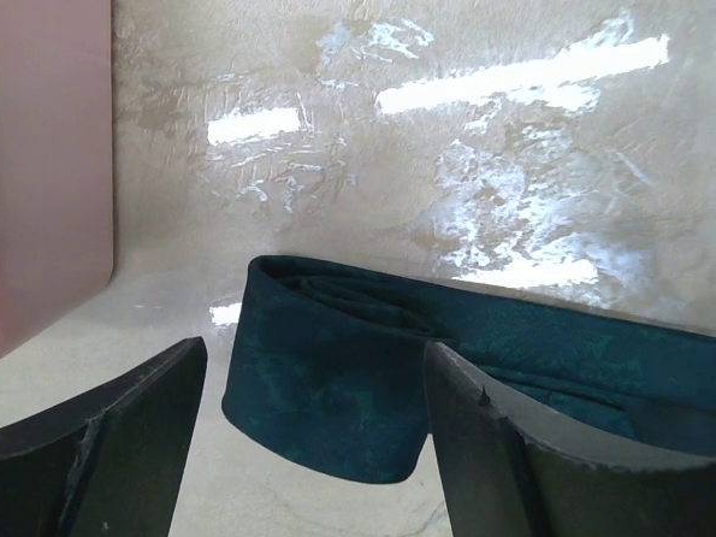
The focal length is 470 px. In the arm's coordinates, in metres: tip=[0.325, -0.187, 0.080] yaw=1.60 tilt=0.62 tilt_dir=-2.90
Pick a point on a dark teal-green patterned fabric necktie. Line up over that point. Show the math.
Dark teal-green patterned fabric necktie: at (326, 389)
Where the gripper would land: (324, 327)
Error right in the picture ≈ 0.001 m
Error up in the picture ≈ -0.023 m
Picture right, in the arm's axes = (cos(yaw), sin(yaw)) = (cos(1.60), sin(1.60)) = (-0.029, 1.000)
Picture up, in the arm's axes = (-sin(yaw), cos(yaw)) = (-1.000, -0.029)
Move = error right × picture right + error up × picture up = 0.001 × (-0.029, 1.000) + (-0.023) × (-1.000, -0.029) = (0.023, 0.002) m
Target = tip + move = (0.325, -0.187) + (0.023, 0.002) = (0.348, -0.185) m
Distance to move = √(0.023² + 0.002²) = 0.023 m
Lined up to begin with (within 0.02 m)? 0.023 ≥ 0.02, so no
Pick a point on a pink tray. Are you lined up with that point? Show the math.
Pink tray: at (33, 40)
Where the gripper would land: (324, 327)
Error right in the picture ≈ -0.090 m
Error up in the picture ≈ 0.096 m
Picture right, in the arm's axes = (cos(yaw), sin(yaw)) = (cos(1.60), sin(1.60)) = (-0.029, 1.000)
Picture up, in the arm's axes = (-sin(yaw), cos(yaw)) = (-1.000, -0.029)
Move = error right × picture right + error up × picture up = -0.090 × (-0.029, 1.000) + 0.096 × (-1.000, -0.029) = (-0.093, -0.093) m
Target = tip + move = (0.325, -0.187) + (-0.093, -0.093) = (0.232, -0.280) m
Distance to move = √((-0.093)² + (-0.093)²) = 0.132 m
Lined up (within 0.02 m)? 0.132 ≥ 0.02, so no
